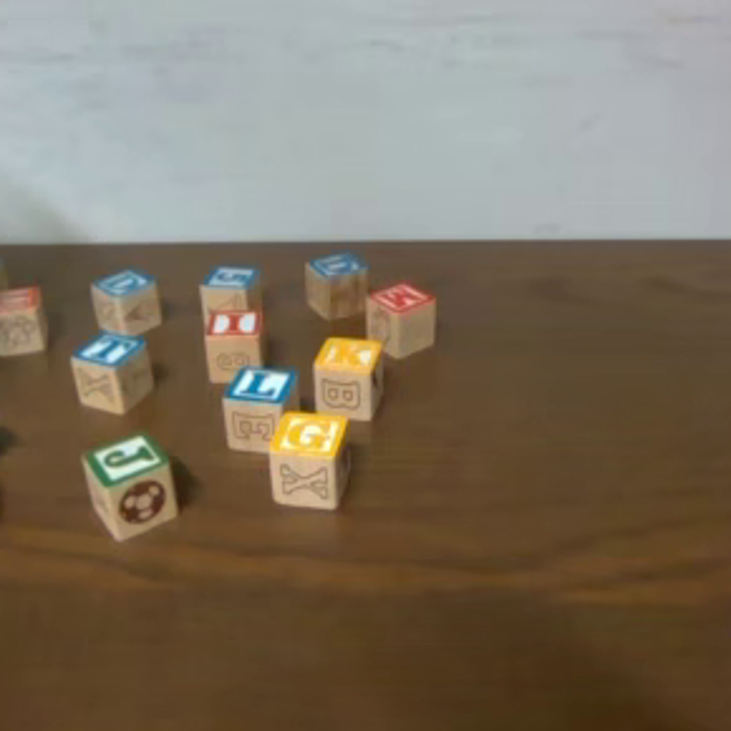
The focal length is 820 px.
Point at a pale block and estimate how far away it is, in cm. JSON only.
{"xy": [124, 467], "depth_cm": 34.5}
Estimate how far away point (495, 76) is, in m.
0.55
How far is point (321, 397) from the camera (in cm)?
42.2
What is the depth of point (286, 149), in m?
0.59
